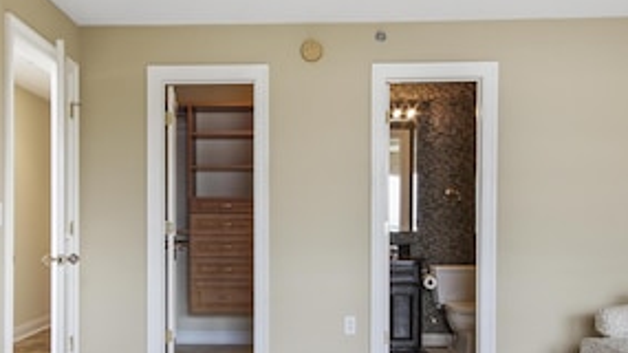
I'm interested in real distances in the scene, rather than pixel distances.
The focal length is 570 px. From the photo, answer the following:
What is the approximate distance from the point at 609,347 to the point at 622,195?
42.4 inches

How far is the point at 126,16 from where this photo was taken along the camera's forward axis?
11.8ft

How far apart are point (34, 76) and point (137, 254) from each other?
2274 mm

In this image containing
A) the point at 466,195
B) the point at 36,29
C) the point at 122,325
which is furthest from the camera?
the point at 466,195

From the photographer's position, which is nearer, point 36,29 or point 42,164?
point 36,29

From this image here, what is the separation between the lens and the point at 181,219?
16.7 feet

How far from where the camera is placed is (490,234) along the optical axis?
3736 mm

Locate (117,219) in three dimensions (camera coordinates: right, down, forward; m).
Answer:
(-1.34, 0.29, 3.70)

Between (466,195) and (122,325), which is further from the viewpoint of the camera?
(466,195)

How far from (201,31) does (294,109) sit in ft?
2.65

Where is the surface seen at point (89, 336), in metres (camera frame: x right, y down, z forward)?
(-1.52, 1.07, 3.65)

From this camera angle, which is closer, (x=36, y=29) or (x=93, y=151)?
(x=36, y=29)

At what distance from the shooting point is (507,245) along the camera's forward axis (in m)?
3.75

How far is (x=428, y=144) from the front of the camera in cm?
531

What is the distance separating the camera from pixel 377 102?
378 centimetres

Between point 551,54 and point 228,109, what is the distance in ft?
8.72

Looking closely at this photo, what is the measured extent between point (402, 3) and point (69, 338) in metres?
2.90

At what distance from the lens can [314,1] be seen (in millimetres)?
3356

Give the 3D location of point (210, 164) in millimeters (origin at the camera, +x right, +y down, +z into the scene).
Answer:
(-970, -106, 5108)

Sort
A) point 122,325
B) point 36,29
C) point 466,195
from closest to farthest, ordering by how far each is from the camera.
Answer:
point 36,29
point 122,325
point 466,195

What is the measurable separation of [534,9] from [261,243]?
2228mm

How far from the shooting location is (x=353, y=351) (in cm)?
373

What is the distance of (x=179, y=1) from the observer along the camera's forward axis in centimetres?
334
